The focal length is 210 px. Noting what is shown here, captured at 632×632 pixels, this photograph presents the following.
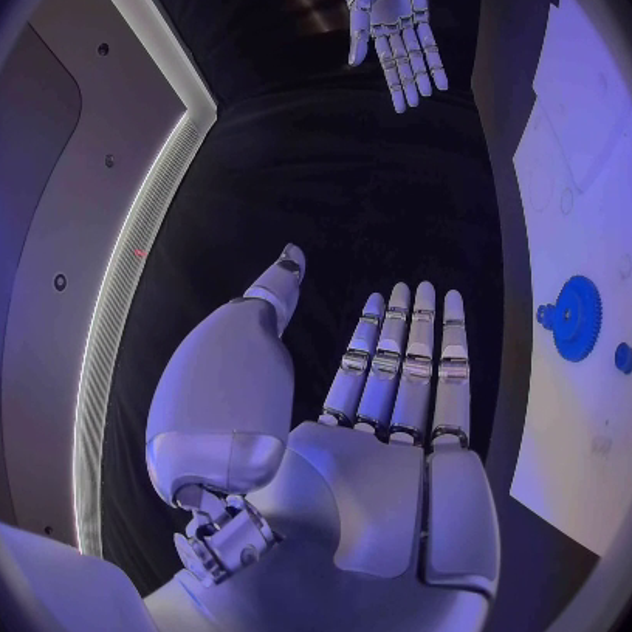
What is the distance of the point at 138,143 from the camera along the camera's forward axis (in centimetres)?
81.2

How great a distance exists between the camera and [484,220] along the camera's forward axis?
0.577 metres

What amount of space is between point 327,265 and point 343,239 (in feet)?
0.306

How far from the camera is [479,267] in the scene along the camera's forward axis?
21.97 inches

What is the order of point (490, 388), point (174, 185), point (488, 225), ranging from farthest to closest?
point (174, 185) → point (488, 225) → point (490, 388)

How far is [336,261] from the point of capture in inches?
27.23

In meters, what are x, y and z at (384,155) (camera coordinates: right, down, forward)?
(0.280, -0.512, 0.727)

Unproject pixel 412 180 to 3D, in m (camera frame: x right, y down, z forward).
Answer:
(0.364, -0.400, 0.677)

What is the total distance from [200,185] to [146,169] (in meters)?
0.398

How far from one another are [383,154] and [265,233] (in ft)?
1.794

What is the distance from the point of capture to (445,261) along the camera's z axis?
1.957 ft

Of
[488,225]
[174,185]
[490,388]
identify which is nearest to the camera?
[490,388]

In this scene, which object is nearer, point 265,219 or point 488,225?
point 488,225

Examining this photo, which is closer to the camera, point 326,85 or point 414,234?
point 414,234

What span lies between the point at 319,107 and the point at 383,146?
1.350ft

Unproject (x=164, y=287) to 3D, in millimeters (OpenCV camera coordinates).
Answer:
(-780, -112, 922)

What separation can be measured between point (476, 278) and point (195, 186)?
4.546 feet

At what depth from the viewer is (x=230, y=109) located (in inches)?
43.42

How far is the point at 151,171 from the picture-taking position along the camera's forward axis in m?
0.913

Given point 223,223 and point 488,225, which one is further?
point 223,223

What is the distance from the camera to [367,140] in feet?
2.502

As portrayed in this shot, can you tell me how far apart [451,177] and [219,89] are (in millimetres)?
1454

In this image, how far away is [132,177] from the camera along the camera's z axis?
0.848 meters
